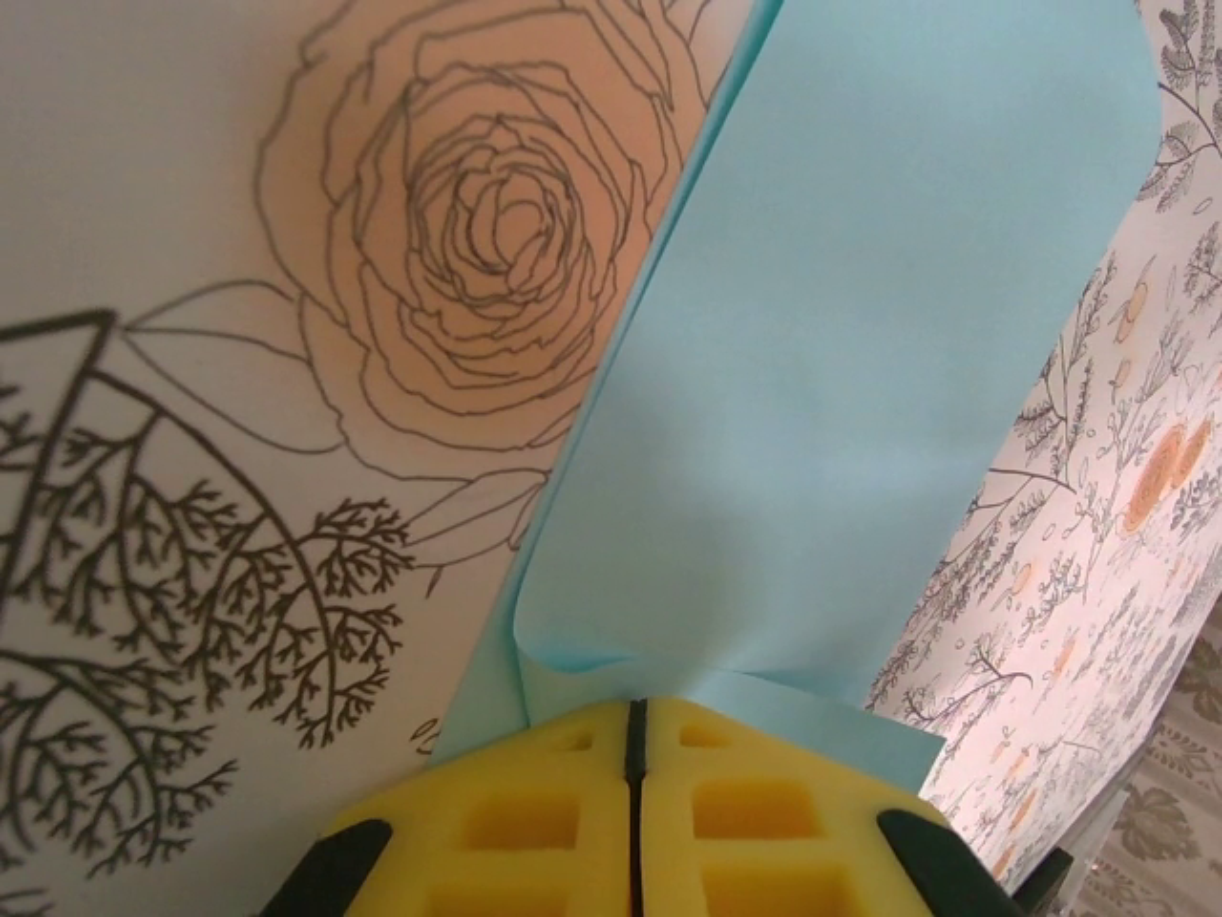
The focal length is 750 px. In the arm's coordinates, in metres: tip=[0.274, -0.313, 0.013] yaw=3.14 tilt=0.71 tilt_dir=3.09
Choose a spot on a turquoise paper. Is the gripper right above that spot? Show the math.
Turquoise paper: at (923, 172)
Where the gripper would land: (626, 727)
Error right in the picture ~ 0.048 m
Error up in the picture ~ 0.062 m
Picture right, in the arm's axes = (cos(yaw), sin(yaw)) = (cos(3.14), sin(3.14)) = (-1.000, 0.002)
Picture up, in the arm's axes = (-sin(yaw), cos(yaw)) = (-0.002, -1.000)
Move = error right * picture right + error up * picture up = 0.048 * (-1.000, 0.002) + 0.062 * (-0.002, -1.000) = (-0.048, -0.062) m
Goal = tip + move = (0.274, -0.313) + (-0.048, -0.062) = (0.226, -0.375) m
Length of the move = sqrt((-0.048)**2 + (-0.062)**2) = 0.078 m
Lined up (within 0.02 m)? 0.078 >= 0.02, so no
